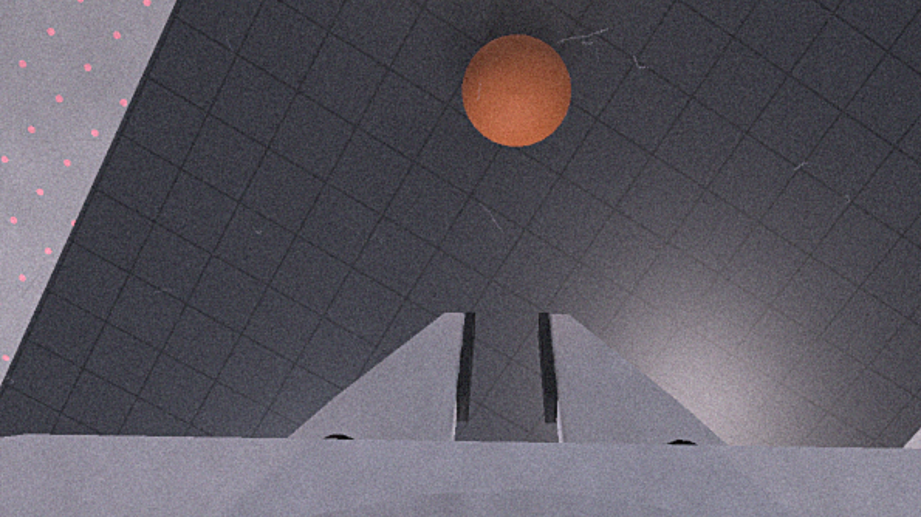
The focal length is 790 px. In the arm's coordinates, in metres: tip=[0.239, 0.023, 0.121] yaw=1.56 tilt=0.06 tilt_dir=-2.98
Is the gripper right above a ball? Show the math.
Ball: at (516, 90)
Spot straight below the gripper: (511, 151)
Gap right in the picture ≈ 0.002 m
Gap up in the picture ≈ 0.028 m
Picture right, in the arm's axes = (cos(yaw), sin(yaw)) = (cos(1.56), sin(1.56)) = (0.011, 1.000)
Picture up, in the arm's axes = (-sin(yaw), cos(yaw)) = (-1.000, 0.011)
Move = gap right × picture right + gap up × picture up = 0.002 × (0.011, 1.000) + 0.028 × (-1.000, 0.011) = (-0.028, 0.002) m
New position = tip + move = (0.239, 0.023) + (-0.028, 0.002) = (0.211, 0.025) m
Length of the move = √((-0.028)² + 0.002²) = 0.028 m
Lined up (within 0.02 m)? 0.028 ≥ 0.02, so no
